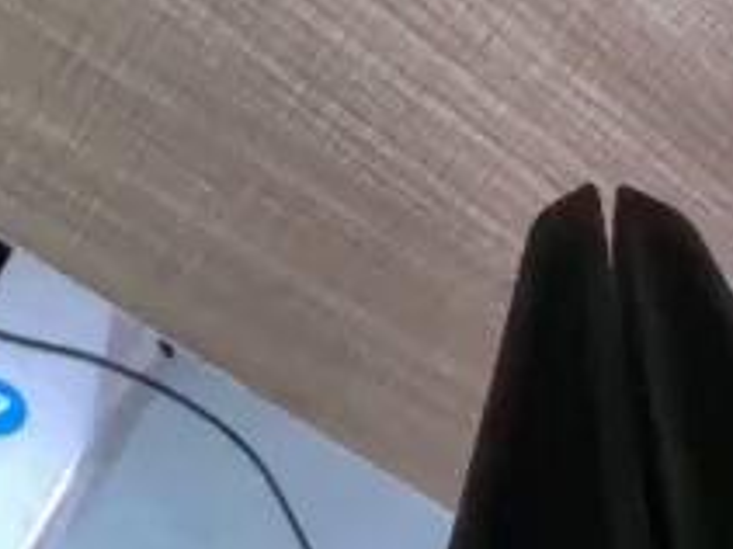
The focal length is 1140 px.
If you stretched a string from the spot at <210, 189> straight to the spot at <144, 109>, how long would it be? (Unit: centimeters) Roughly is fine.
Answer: 2
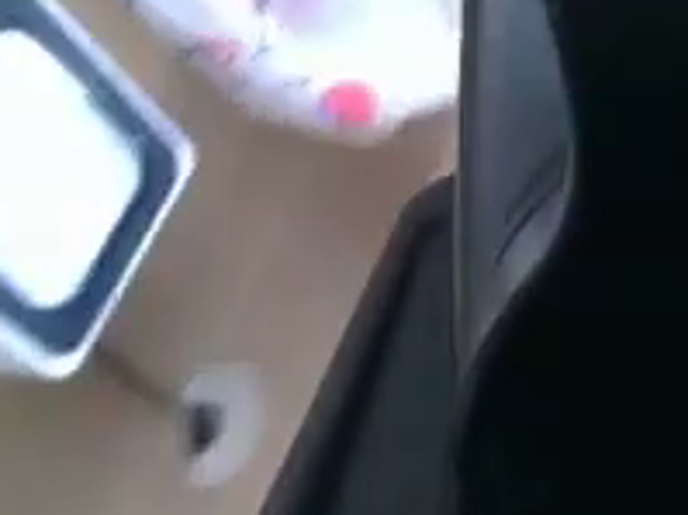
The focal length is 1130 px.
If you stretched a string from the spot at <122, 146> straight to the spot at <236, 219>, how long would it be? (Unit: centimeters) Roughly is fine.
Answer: 17
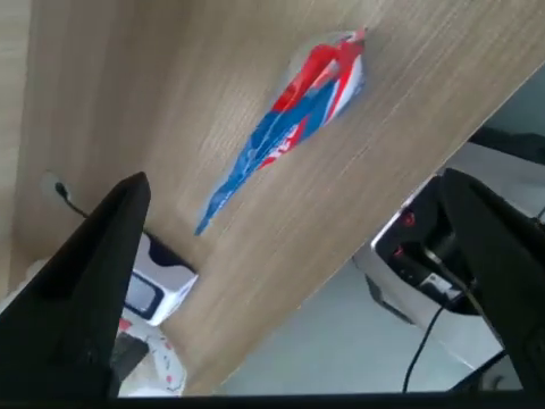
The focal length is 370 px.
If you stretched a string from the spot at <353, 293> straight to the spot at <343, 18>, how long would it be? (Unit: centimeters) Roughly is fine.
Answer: 117
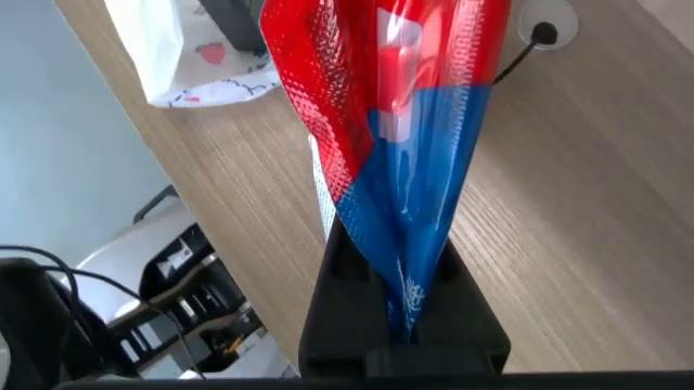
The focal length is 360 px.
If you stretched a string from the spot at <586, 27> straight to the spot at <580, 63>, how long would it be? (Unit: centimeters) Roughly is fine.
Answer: 4
